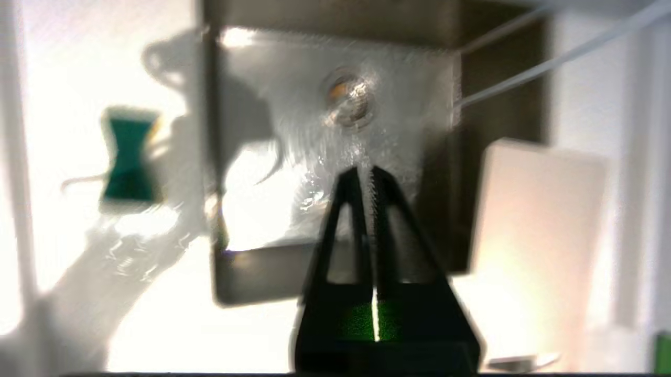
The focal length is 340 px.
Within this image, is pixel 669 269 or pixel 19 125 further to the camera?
pixel 669 269

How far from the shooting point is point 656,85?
54.7 cm

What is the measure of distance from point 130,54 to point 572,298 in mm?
727

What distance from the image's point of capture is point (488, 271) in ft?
1.664

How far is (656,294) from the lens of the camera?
556 mm

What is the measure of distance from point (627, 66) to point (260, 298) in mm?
696

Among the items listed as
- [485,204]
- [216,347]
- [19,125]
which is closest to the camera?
[19,125]

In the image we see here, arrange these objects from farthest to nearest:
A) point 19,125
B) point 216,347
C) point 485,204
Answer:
1. point 485,204
2. point 216,347
3. point 19,125

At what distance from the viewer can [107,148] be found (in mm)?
340

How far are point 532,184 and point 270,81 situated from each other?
0.463 meters

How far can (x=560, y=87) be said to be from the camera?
536 millimetres

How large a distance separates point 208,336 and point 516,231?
0.453 meters

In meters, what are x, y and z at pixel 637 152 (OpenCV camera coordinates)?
(0.507, -0.074, 0.562)

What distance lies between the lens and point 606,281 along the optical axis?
603 mm

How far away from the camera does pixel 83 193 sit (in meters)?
0.338

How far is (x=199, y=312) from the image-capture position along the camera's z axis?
1.236 ft

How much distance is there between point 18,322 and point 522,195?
61.1 cm

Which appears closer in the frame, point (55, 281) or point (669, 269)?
point (55, 281)

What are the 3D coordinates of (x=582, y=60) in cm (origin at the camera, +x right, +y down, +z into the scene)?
(40.8, -22.4, 55.2)

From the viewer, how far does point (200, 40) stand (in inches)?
14.07

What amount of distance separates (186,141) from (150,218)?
3.51 inches

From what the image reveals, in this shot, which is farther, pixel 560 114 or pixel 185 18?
pixel 560 114

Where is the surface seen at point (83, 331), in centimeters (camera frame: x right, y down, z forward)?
(-25.9, 13.9, 34.9)
